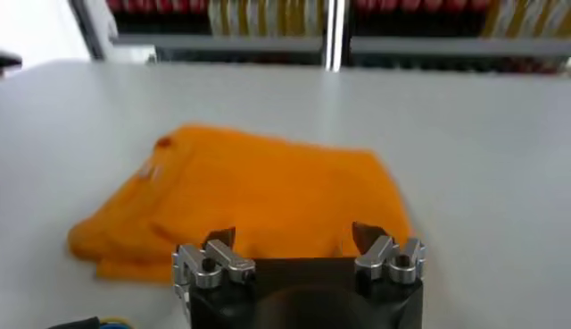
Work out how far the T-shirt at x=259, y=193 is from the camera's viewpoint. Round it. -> 32 centimetres
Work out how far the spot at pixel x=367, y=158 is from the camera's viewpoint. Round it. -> 36 centimetres
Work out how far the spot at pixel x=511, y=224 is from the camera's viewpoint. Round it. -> 28 centimetres
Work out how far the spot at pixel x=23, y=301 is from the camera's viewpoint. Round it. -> 23 centimetres
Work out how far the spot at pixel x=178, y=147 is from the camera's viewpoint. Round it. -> 37 centimetres
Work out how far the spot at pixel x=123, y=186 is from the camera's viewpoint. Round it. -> 33 centimetres
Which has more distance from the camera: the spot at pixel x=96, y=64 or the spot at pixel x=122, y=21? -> The spot at pixel x=122, y=21
